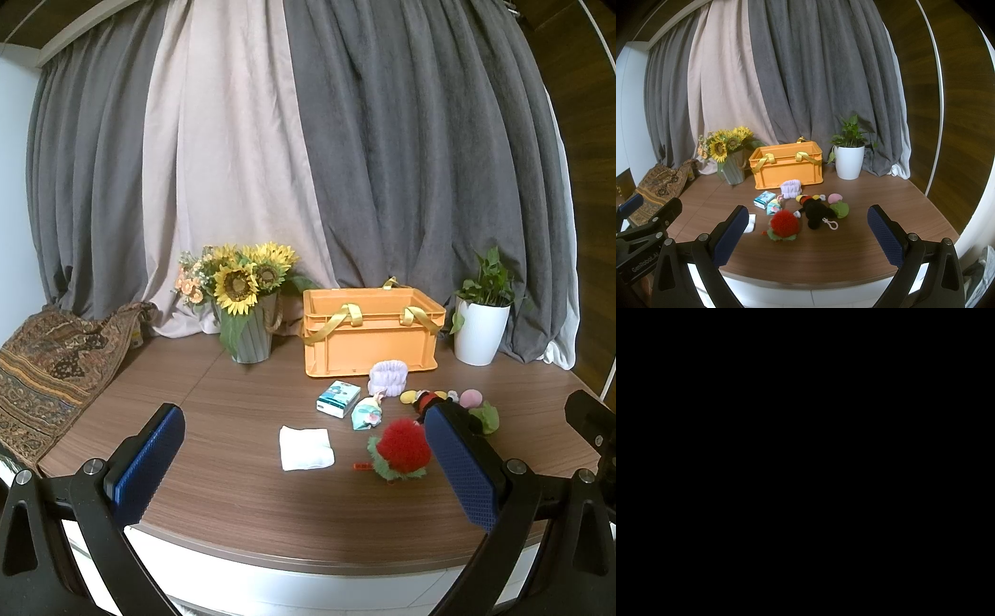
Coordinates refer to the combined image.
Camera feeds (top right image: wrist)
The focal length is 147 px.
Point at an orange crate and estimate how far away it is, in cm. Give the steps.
Pixel: (787, 166)
Endpoints: (751, 168), (822, 160)
Span in pixels = sqrt((822 - 751)^2 + (168 - 160)^2) = 71 px
Actual span: about 28.2 cm
Distance = focal length * actual span / span in pixels = 147 * 28.2 / 71 = 58.4 cm
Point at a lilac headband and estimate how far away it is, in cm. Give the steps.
Pixel: (791, 188)
Endpoints: (780, 190), (801, 188)
Span in pixels = sqrt((801 - 780)^2 + (190 - 188)^2) = 21 px
Actual span: about 7.7 cm
Distance = focal length * actual span / span in pixels = 147 * 7.7 / 21 = 53.9 cm
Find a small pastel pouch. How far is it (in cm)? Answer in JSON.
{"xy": [773, 206], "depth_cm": 43.9}
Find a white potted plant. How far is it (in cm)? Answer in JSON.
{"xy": [849, 156], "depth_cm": 57.7}
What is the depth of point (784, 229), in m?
0.346
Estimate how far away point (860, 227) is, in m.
0.371
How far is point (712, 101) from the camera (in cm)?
61.1
